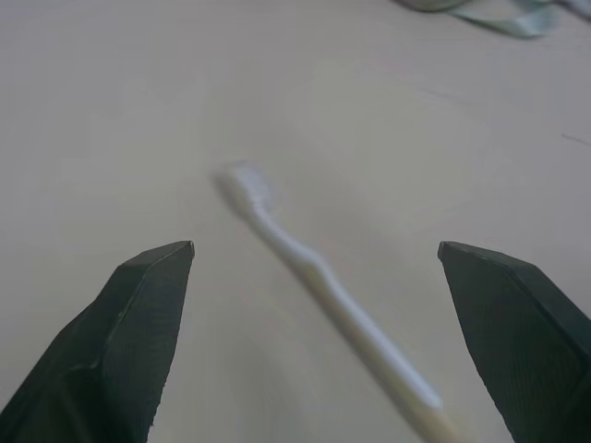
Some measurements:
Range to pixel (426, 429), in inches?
6.0 in
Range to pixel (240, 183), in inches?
8.3 in
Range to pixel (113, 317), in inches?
2.4 in
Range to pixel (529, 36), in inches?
15.4 in
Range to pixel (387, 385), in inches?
6.3 in
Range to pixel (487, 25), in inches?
15.4 in
